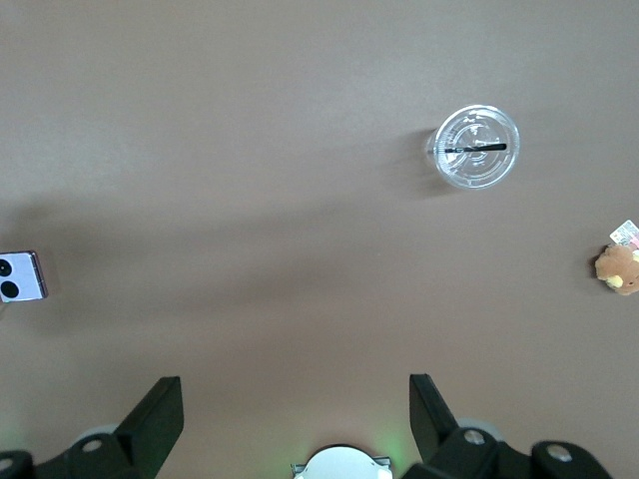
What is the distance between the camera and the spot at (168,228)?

about 0.636 m

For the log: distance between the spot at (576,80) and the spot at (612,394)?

about 0.527 m

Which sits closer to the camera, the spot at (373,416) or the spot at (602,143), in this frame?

the spot at (602,143)

